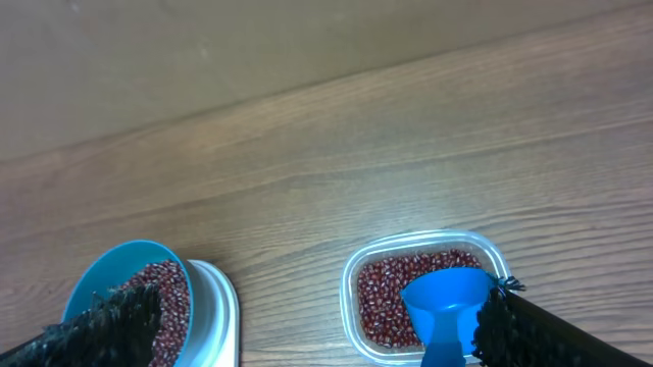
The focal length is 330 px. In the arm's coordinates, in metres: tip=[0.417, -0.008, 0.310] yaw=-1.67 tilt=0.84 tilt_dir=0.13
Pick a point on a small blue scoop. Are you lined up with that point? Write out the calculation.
Small blue scoop: pixel (445, 296)
Where the gripper would land if lowered vertically: (386, 311)
Offset right in the image ≈ 0.056 m
Offset up in the image ≈ 0.014 m
Image right, in the arm's axes = (cos(yaw), sin(yaw)) = (cos(-1.67), sin(-1.67)) = (-0.099, -0.995)
Image up, in the arm's axes = (-sin(yaw), cos(yaw)) = (0.995, -0.099)
Move = offset right × image right + offset up × image up = 0.056 × (-0.099, -0.995) + 0.014 × (0.995, -0.099) = (0.008, -0.057) m
Goal = tip + move = (0.417, -0.008) + (0.008, -0.057) = (0.425, -0.065) m
Length of the move = √(0.008² + (-0.057)²) = 0.058 m
Lined up (within 0.02 m)? 0.058 ≥ 0.02, so no
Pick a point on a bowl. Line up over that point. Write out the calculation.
Bowl: pixel (427, 241)
Where the gripper would land if lowered vertically: (386, 311)
Offset right in the image ≈ 0.046 m
Offset up in the image ≈ 0.067 m
Image right, in the arm's axes = (cos(yaw), sin(yaw)) = (cos(-1.67), sin(-1.67)) = (-0.099, -0.995)
Image up, in the arm's axes = (-sin(yaw), cos(yaw)) = (0.995, -0.099)
Move = offset right × image right + offset up × image up = 0.046 × (-0.099, -0.995) + 0.067 × (0.995, -0.099) = (0.062, -0.052) m
Goal = tip + move = (0.417, -0.008) + (0.062, -0.052) = (0.479, -0.060) m
Length of the move = √(0.062² + (-0.052)²) = 0.081 m
Lined up before the move (within 0.02 m)? 0.081 ≥ 0.02, so no
